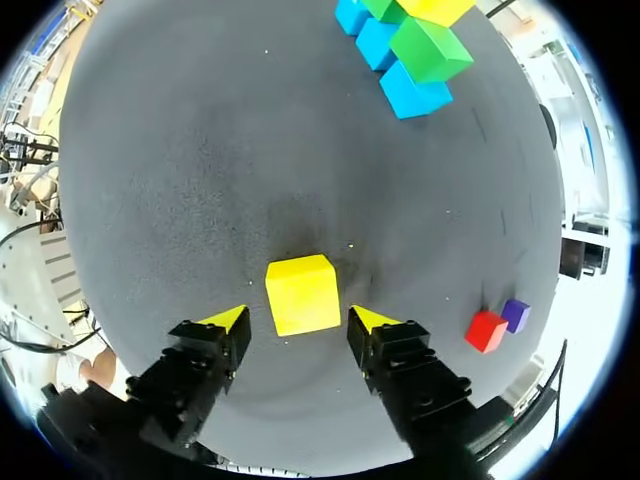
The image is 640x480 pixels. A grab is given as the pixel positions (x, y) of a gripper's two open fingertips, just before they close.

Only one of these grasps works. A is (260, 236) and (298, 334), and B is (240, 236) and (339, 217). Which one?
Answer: A

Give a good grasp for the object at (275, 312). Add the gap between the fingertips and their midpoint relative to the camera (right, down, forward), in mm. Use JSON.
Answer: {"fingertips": [[253, 293], [347, 276]], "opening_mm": 51, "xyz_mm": [-3, 28, 110]}

